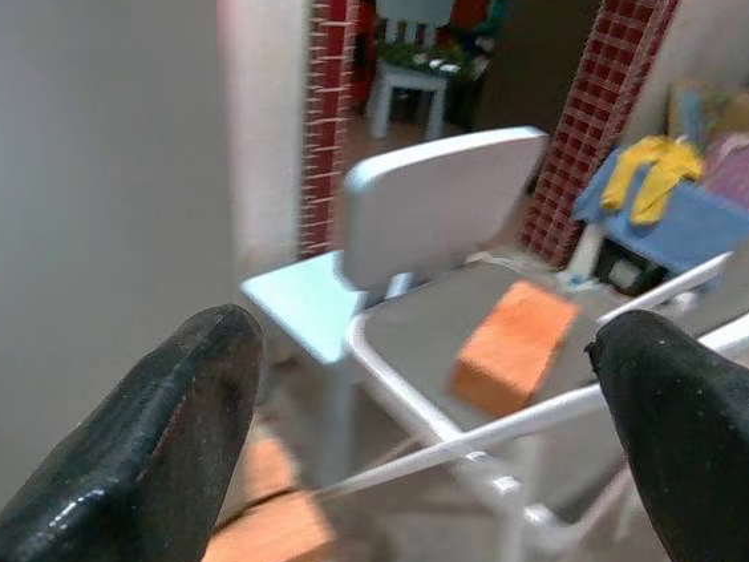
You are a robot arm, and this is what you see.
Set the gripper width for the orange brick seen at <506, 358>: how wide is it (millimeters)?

96 millimeters

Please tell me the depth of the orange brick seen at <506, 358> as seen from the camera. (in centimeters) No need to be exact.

64 centimeters

